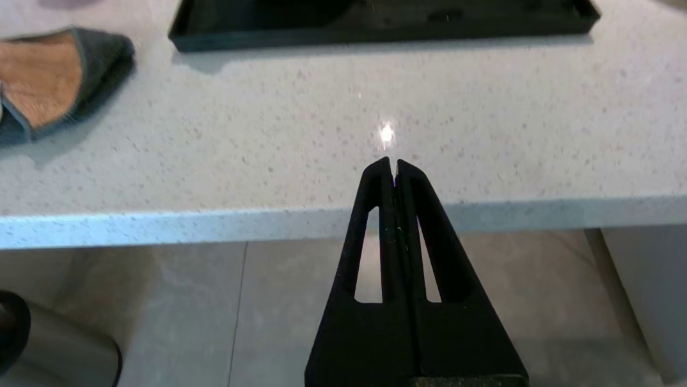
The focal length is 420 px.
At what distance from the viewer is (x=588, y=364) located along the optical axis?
37.93 inches

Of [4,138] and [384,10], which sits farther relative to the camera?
[384,10]

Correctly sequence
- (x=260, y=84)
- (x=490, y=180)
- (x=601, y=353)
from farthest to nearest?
(x=601, y=353)
(x=260, y=84)
(x=490, y=180)

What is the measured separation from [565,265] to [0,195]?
1.16 m

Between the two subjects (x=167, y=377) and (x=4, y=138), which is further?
(x=167, y=377)

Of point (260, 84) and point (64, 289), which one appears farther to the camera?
point (64, 289)

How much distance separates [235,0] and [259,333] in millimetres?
842

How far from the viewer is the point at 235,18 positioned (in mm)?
390

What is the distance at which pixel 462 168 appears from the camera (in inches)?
11.17

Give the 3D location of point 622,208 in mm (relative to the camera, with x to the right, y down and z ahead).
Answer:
(186, 10, 269)

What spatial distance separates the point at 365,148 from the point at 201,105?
13.8cm

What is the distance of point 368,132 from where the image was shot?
1.012ft

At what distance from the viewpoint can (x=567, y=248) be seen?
3.624 feet

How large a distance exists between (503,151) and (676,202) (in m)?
0.12

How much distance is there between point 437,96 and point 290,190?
13.7 cm

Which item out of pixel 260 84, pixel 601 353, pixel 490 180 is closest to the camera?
pixel 490 180

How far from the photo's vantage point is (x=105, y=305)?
3.672 ft

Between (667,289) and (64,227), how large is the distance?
3.558 feet

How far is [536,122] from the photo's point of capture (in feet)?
0.99

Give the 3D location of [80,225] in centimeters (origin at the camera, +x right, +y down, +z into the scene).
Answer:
(-17.7, 2.1, 28.7)

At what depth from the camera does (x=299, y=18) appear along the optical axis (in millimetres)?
385

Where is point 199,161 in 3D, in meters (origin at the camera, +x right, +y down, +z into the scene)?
(-0.102, -0.024, 0.303)

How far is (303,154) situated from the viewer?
0.30 meters
